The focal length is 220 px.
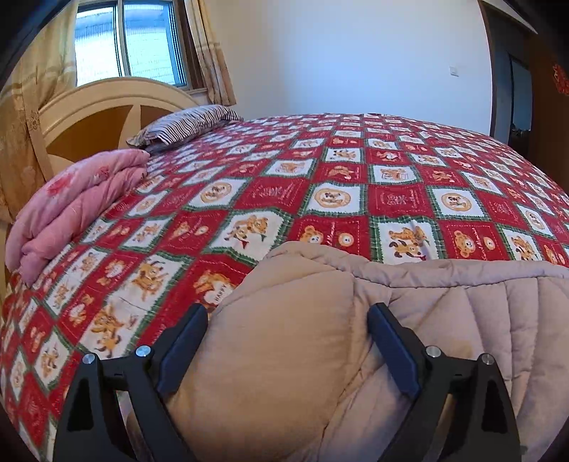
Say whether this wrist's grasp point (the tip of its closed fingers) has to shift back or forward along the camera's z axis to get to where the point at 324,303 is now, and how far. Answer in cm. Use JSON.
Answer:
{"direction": "back", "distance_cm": 2.5}

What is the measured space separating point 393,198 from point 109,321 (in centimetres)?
38.9

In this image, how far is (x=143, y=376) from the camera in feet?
0.165

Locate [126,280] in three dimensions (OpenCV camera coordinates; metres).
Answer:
(-0.198, 0.044, 0.215)

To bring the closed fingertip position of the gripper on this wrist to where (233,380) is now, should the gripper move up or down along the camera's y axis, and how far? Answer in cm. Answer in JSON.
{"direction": "down", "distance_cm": 2.1}

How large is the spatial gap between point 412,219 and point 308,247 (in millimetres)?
173

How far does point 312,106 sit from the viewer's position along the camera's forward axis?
162.7 cm

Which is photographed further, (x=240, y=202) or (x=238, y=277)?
(x=240, y=202)

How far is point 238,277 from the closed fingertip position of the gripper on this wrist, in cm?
8.9

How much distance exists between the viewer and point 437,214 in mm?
237

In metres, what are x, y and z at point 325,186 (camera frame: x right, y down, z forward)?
(0.061, -0.092, 0.330)

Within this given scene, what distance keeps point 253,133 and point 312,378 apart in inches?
33.19

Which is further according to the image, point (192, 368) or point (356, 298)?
point (356, 298)

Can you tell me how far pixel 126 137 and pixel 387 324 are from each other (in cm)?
131.4

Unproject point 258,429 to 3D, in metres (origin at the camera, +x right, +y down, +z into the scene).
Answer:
(-0.011, 0.072, 0.063)

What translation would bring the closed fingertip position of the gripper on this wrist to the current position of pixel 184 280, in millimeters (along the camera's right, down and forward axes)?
(-104, 2, 75)

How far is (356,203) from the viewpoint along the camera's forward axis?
0.935 ft

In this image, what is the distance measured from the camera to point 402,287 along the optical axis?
4.96 inches

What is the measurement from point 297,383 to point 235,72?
217.8cm

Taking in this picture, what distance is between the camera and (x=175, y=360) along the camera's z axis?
0.224ft

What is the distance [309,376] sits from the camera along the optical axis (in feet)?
0.264

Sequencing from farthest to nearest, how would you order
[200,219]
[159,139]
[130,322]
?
[159,139] → [200,219] → [130,322]

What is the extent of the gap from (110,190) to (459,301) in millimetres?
700

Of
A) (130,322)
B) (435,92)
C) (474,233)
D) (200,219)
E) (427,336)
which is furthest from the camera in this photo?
(435,92)

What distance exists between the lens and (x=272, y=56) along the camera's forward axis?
1.363 metres

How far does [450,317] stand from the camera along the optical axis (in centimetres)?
9.6

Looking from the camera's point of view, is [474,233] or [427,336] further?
[474,233]
